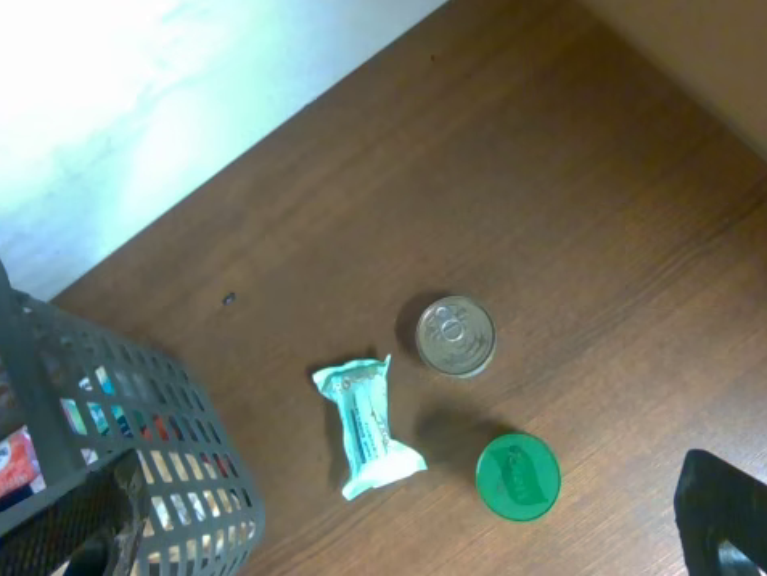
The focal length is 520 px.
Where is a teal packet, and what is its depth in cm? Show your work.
Position in the image: (385, 460)
Edges: (346, 364), (385, 483)
Size in the image = √((385 − 346)² + (483 − 364)²) = 125 px
Physical size ≈ 11.5 cm
Distance = focal length × physical size / size in the image = 520 × 11.5 / 125 = 47.8 cm
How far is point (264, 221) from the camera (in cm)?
59.8
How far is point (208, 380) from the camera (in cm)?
55.8
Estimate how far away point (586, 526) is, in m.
0.459
